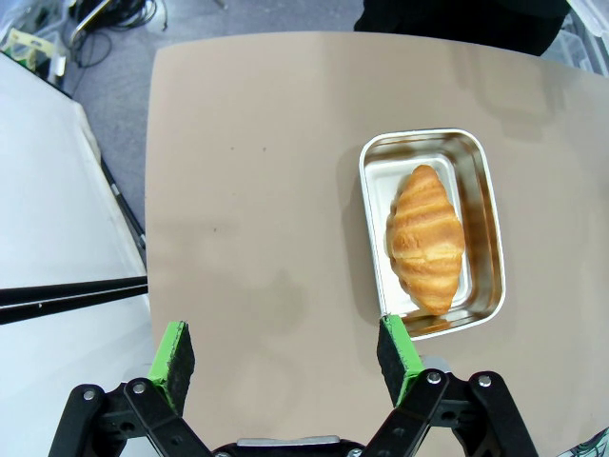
<question>camera distance: the golden-brown ridged croissant at column 425, row 239 less than point column 118, row 32?
(a) No (b) Yes</question>
<answer>b</answer>
<question>Work out how far the open rectangular stainless-steel tin at column 481, row 204 is from the camera's viewpoint.
(a) 16.8 inches (b) 24.0 inches (c) 8.2 inches (d) 11.8 inches</question>
<answer>d</answer>
<question>How much distance separates the camera from point column 390, row 237?
(a) 8.7 inches (b) 12.7 inches (c) 4.1 inches (d) 5.9 inches</question>
<answer>b</answer>
<question>distance camera point column 347, row 244
(a) 62.8 inches (b) 13.6 inches (c) 29.2 inches (d) 6.3 inches</question>
<answer>b</answer>
<question>How far back from the lens is point column 357, row 146?
(a) 13.7 inches (b) 6.7 inches (c) 27.8 inches</question>
<answer>a</answer>
